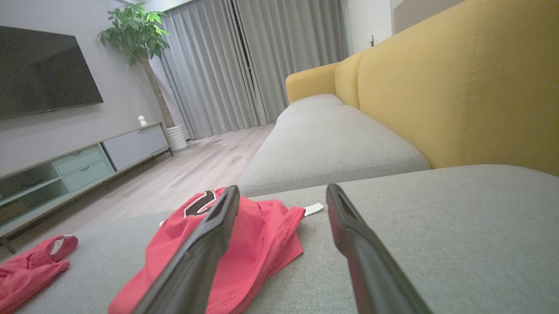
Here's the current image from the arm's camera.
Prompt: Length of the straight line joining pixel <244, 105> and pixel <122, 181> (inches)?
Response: About 83.7 in

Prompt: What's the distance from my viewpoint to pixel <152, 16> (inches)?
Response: About 107.4 in

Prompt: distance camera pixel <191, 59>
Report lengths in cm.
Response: About 347.4 cm

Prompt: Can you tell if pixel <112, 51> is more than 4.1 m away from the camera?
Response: No

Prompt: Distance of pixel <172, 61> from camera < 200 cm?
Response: No

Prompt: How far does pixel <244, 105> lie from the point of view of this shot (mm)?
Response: About 3654 mm

